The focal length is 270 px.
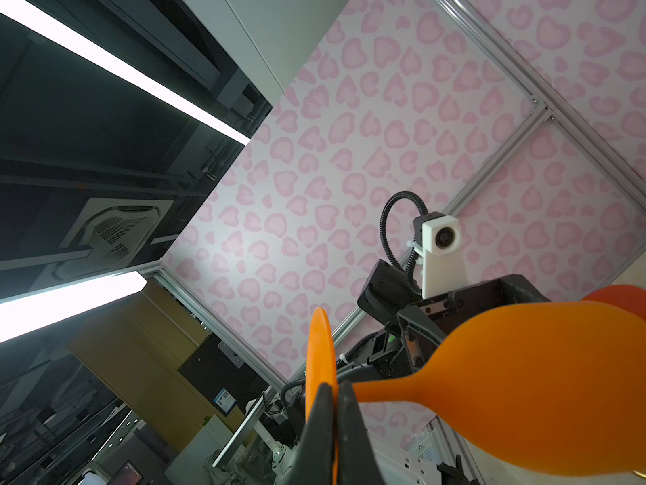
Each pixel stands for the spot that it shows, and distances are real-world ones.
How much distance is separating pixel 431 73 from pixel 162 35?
228.3 cm

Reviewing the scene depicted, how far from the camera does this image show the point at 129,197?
239.2cm

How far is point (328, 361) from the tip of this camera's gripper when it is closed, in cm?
1.2

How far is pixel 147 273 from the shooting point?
0.77 meters

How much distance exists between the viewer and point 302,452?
6.5 centimetres

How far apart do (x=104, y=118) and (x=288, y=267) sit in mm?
2705

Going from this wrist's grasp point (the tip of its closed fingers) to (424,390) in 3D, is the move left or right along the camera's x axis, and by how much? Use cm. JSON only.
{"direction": "right", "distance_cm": 4.8}

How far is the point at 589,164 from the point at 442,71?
1.465ft

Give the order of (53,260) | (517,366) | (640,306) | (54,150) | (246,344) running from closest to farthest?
(517,366), (640,306), (246,344), (53,260), (54,150)

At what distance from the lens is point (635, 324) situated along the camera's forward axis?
0.13 m

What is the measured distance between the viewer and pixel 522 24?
59.1 centimetres

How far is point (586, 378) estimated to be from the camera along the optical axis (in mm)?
114

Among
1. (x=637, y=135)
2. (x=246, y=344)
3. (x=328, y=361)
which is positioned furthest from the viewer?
(x=246, y=344)

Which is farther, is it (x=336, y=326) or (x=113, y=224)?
(x=113, y=224)

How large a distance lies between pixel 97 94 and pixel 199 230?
7.721 ft

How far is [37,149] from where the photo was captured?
7.286ft

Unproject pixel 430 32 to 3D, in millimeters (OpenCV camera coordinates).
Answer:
(279, -508, 696)

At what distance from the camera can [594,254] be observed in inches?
27.88

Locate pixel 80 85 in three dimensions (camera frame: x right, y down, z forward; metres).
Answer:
(-1.864, -1.129, 2.163)

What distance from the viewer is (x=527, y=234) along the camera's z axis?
72.5 centimetres

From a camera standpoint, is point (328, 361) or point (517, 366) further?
point (517, 366)

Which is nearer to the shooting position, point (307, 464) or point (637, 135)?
point (307, 464)

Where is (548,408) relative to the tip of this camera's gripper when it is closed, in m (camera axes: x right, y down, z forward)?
(0.095, 0.015, 0.018)

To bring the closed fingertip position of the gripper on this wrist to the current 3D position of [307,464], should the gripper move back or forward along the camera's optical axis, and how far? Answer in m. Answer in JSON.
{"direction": "back", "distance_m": 0.032}

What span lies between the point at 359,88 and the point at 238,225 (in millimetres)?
500

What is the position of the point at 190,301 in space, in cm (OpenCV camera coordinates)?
(-39.4, 16.7, 82.6)

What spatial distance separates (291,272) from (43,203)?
2385mm
